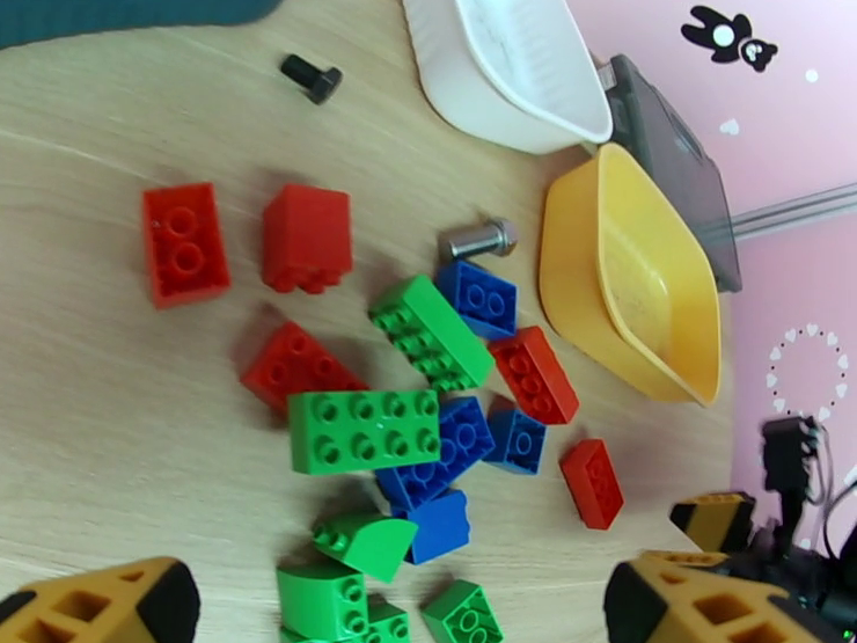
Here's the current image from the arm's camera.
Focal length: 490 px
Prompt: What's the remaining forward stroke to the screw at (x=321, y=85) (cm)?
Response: In the gripper's forward direction, the gap from the tips to the screw at (x=321, y=85) measures 21.4cm.

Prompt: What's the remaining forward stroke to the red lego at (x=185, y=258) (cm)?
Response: In the gripper's forward direction, the gap from the tips to the red lego at (x=185, y=258) measures 12.3cm.

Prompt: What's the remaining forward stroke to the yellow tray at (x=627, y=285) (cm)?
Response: In the gripper's forward direction, the gap from the tips to the yellow tray at (x=627, y=285) measures 33.6cm.

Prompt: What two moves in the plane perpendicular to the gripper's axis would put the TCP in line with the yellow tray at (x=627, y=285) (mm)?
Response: To center the yellow tray at (x=627, y=285) on the tool axis, the gripper moves 212mm right and 48mm down.

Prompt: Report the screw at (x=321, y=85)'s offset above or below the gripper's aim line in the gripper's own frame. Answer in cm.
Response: The up/down offset of the screw at (x=321, y=85) from the tool axis, in the end effector's frame, is 10.8cm up.

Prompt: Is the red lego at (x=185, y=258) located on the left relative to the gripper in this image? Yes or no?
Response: Yes.

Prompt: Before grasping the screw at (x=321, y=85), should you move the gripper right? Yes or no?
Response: No.

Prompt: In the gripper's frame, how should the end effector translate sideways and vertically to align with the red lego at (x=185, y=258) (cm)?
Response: To center the red lego at (x=185, y=258) on the tool axis, the gripper moves 8.8cm left and 3.5cm up.

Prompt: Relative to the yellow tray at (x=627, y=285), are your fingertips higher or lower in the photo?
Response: The fingertips are lower in the photo.

